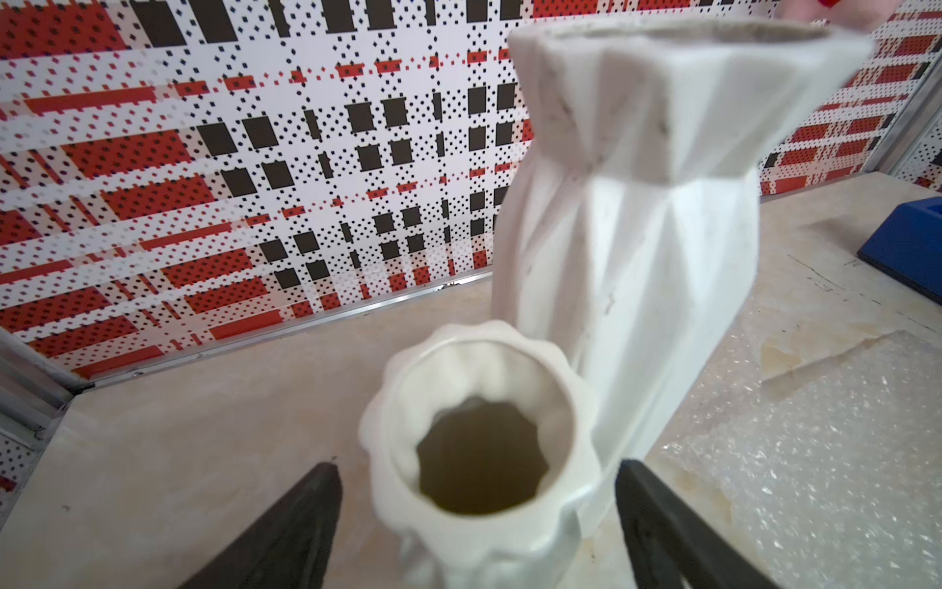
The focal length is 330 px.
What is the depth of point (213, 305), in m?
0.331
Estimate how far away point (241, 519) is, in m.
0.216
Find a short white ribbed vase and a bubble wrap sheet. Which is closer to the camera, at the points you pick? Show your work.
Short white ribbed vase: pixel (515, 547), depth ≈ 5.7 cm
Bubble wrap sheet: pixel (819, 452), depth ≈ 23.7 cm
Depths: 5.7 < 23.7
Answer: short white ribbed vase
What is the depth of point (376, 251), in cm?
37.3
